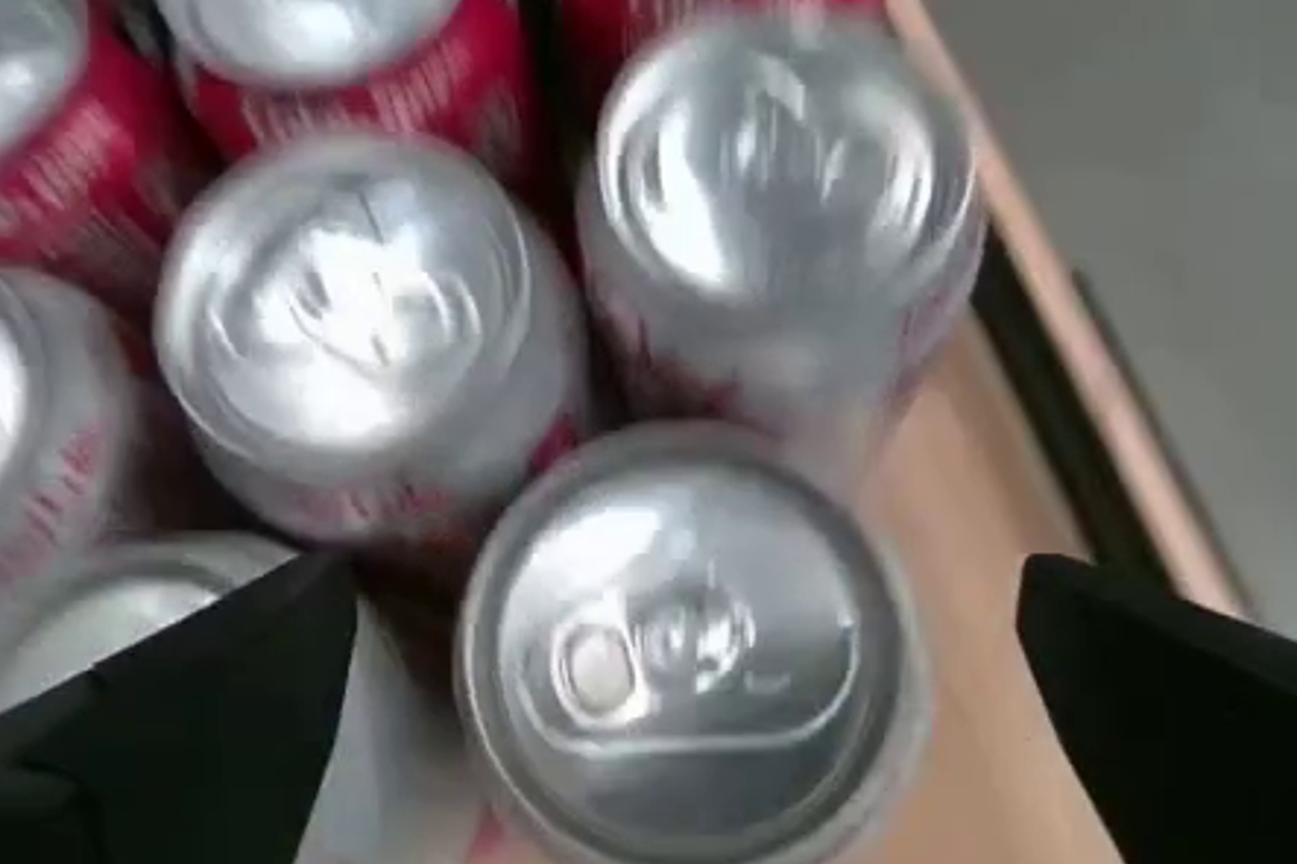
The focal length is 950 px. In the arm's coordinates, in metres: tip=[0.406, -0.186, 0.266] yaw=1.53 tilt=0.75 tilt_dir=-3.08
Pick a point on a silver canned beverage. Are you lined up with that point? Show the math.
Silver canned beverage: at (692, 669)
Spot straight below the gripper: (712, 612)
Error right in the image ≈ -0.003 m
Error up in the image ≈ -0.007 m
Image right, in the arm's axes = (cos(yaw), sin(yaw)) = (cos(1.53), sin(1.53)) = (0.041, 0.999)
Image up, in the arm's axes = (-sin(yaw), cos(yaw)) = (-0.999, 0.041)
Move = error right * image right + error up * image up = -0.003 * (0.041, 0.999) + (-0.007) * (-0.999, 0.041) = (0.007, -0.003) m
Target = tip + move = (0.406, -0.186) + (0.007, -0.003) = (0.413, -0.189) m
Length of the move = sqrt(0.007^2 + (-0.003)^2) = 0.008 m
Lined up (within 0.02 m)? 0.008 < 0.02, so yes
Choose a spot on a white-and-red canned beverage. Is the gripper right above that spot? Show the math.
White-and-red canned beverage: at (364, 320)
Spot straight below the gripper: (712, 612)
Error right in the image ≈ -0.047 m
Error up in the image ≈ 0.040 m
Image right, in the arm's axes = (cos(yaw), sin(yaw)) = (cos(1.53), sin(1.53)) = (0.041, 0.999)
Image up, in the arm's axes = (-sin(yaw), cos(yaw)) = (-0.999, 0.041)
Move = error right * image right + error up * image up = -0.047 * (0.041, 0.999) + 0.040 * (-0.999, 0.041) = (-0.042, -0.045) m
Target = tip + move = (0.406, -0.186) + (-0.042, -0.045) = (0.364, -0.231) m
Length of the move = sqrt((-0.042)^2 + (-0.045)^2) = 0.062 m
Lined up (within 0.02 m)? 0.062 >= 0.02, so no
